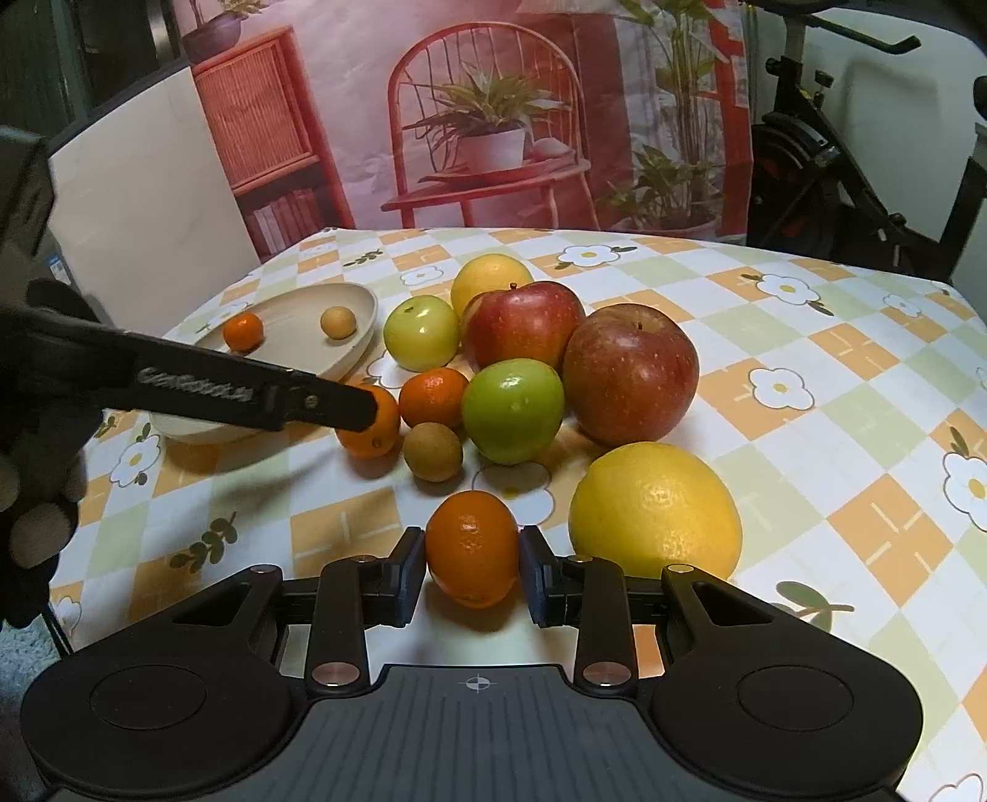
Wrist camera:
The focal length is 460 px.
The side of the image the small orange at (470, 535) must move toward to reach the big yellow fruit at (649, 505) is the right.
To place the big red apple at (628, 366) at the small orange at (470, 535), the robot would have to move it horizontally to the left in the image.
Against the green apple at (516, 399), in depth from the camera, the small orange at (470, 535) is closer.
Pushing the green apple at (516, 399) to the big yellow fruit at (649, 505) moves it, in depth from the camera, closer
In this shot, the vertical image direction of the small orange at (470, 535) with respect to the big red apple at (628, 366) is down.
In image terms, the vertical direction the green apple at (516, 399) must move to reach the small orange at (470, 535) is down.
